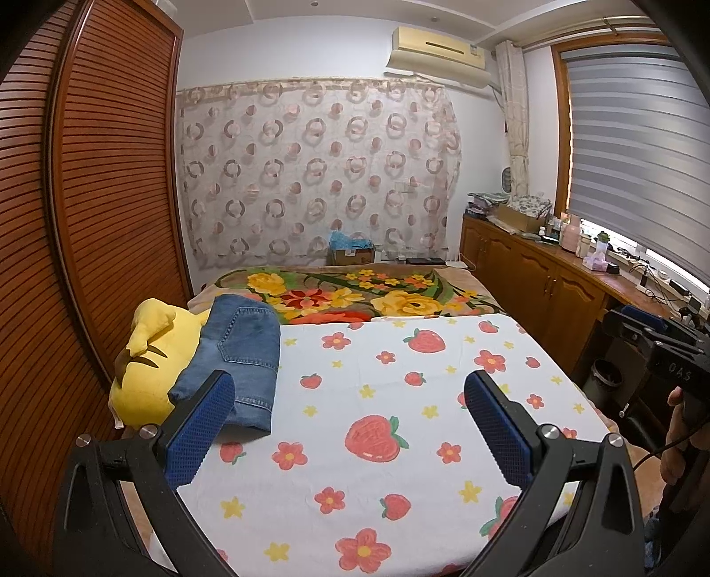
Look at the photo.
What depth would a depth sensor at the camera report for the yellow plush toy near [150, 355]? 50.4 cm.
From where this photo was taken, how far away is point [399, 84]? 156.9 cm.
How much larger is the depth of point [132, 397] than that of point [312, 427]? 9.2 cm.
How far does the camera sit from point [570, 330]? 109.2 cm.
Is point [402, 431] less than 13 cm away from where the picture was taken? Nope.
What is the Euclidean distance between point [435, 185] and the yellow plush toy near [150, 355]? 210.5 cm.
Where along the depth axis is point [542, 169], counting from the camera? 149.2 cm.
